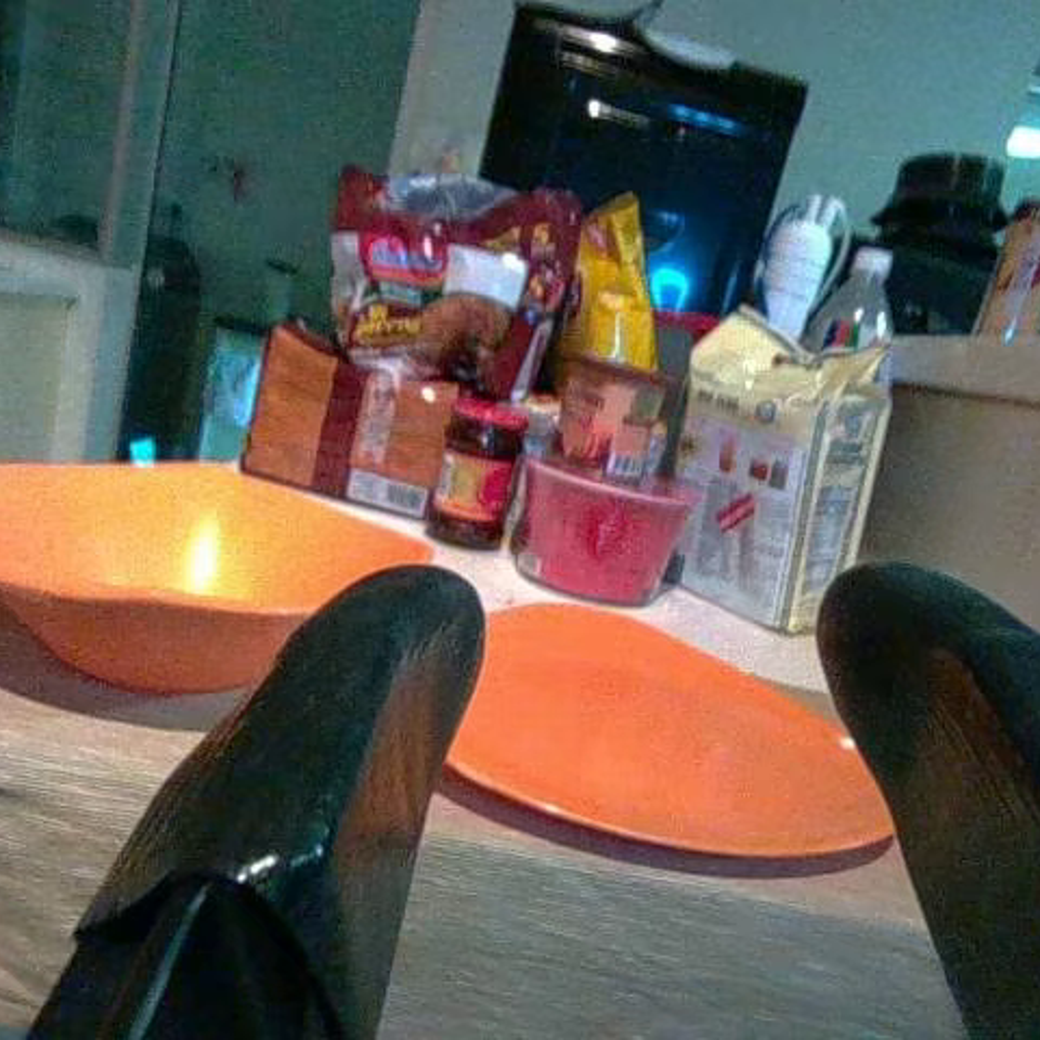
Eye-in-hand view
Operator: For grasp planning: is the width of the dark jar more than 10 cm?
Robot: no
Operator: The orange plate located at [620, 731] is staying where it is; to get the bowl located at [596, 540] there, must it go farther from the camera or closer to it?
Robot: closer
Operator: Is the orange plate located at [620, 731] closer to the camera or farther from it than the dark jar?
Robot: closer
Operator: Toward the orange plate located at [620, 731], does the bowl located at [596, 540] need to move up or down in the image?
Robot: down
Operator: Is the dark jar down or up from the orange plate located at [620, 731], going by the image?
Robot: up
